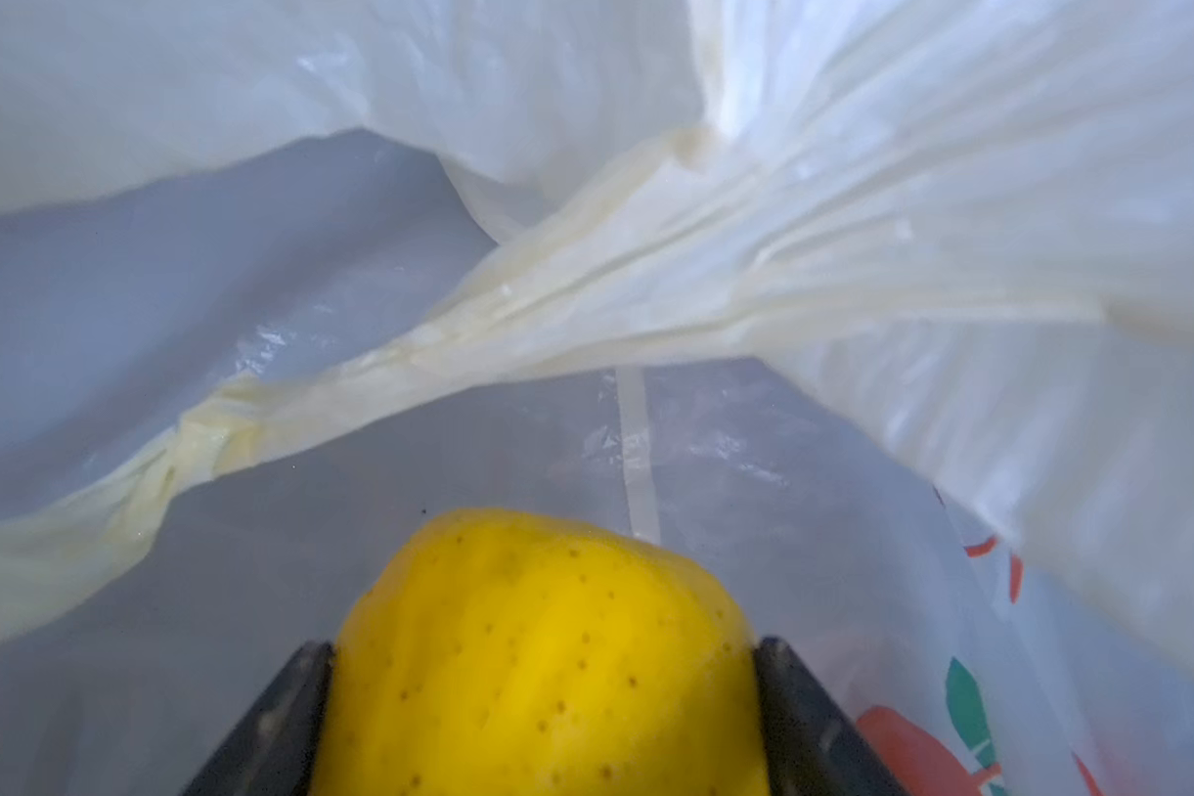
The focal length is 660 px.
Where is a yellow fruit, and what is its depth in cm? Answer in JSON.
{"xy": [537, 762], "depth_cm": 7.0}
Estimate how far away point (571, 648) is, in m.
0.077
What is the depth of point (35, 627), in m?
0.154
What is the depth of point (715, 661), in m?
0.084
